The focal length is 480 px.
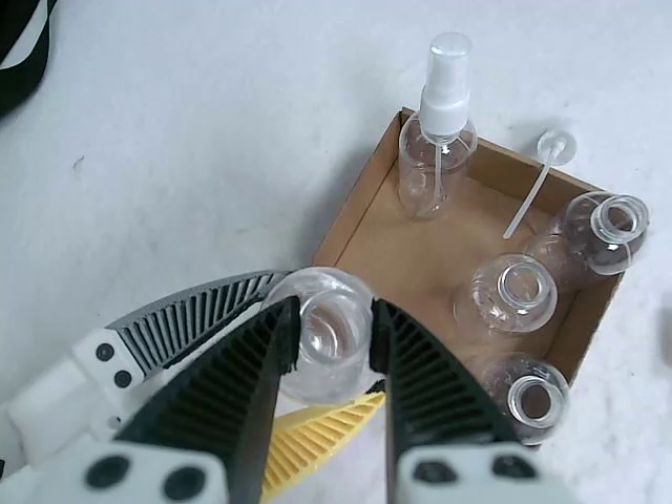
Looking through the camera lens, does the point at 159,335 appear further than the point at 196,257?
No

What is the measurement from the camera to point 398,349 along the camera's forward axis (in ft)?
0.368

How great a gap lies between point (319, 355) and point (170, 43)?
1.335 feet

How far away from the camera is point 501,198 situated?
1.187 feet

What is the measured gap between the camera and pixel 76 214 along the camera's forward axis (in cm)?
41.5

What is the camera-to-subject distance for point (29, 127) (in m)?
0.450

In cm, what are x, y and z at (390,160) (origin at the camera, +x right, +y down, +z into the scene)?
(4.7, -6.7, 37.3)

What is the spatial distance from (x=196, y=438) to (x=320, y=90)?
37.4cm

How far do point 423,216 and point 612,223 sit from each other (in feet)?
0.426

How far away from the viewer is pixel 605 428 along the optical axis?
313 mm

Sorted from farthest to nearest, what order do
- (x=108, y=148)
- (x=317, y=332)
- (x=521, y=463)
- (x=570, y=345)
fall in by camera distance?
(x=108, y=148) → (x=570, y=345) → (x=317, y=332) → (x=521, y=463)

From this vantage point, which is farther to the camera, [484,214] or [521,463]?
[484,214]

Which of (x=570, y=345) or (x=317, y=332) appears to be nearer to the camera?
(x=317, y=332)

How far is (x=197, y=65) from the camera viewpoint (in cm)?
44.6

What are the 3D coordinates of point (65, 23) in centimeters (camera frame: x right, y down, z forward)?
(-26.7, -22.4, 48.0)

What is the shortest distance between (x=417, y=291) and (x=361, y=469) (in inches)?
5.13

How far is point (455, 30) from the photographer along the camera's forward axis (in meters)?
0.414

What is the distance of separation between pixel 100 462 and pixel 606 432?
1.093ft

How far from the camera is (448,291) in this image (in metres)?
0.350

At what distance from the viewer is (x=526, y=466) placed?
7.7 centimetres

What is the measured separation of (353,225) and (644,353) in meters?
0.217

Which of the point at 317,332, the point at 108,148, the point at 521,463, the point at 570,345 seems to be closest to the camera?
the point at 521,463

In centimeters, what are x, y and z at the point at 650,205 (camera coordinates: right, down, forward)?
(23.1, -2.9, 34.5)
